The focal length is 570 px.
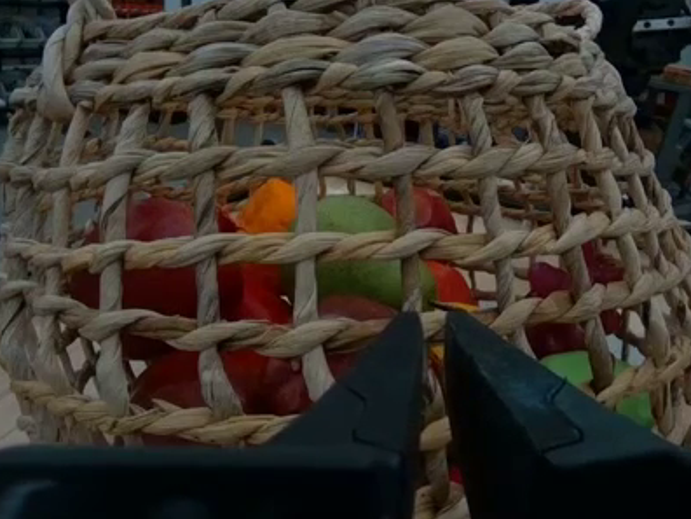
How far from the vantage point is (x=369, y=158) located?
0.542 ft

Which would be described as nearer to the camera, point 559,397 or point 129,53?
point 559,397

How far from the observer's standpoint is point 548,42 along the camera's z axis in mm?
184

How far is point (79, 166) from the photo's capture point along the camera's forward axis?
0.596 feet

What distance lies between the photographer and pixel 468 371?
86mm

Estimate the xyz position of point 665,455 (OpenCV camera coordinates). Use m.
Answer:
(0.023, 0.014, 0.038)

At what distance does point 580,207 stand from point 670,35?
421mm

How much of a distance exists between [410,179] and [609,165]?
6.7cm

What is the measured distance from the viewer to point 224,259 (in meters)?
0.170

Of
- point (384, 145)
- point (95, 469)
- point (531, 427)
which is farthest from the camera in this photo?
point (384, 145)

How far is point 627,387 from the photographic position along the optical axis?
0.168 metres

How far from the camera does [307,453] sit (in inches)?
1.41

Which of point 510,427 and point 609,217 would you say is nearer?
point 510,427

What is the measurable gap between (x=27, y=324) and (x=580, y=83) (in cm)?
19.9

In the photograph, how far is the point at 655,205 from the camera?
0.196 meters

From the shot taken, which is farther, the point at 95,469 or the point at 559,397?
the point at 559,397

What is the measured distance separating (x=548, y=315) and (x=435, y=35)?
0.300ft

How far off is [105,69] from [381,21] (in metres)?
0.089

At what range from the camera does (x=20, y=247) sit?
0.629 feet

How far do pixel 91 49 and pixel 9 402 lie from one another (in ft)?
0.871

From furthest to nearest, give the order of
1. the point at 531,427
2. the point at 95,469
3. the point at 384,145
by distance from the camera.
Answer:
the point at 384,145, the point at 531,427, the point at 95,469

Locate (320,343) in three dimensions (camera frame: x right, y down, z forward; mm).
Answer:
(-7, 24, 164)

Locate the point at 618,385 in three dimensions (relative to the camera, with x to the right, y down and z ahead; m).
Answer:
(0.083, 0.038, 0.166)
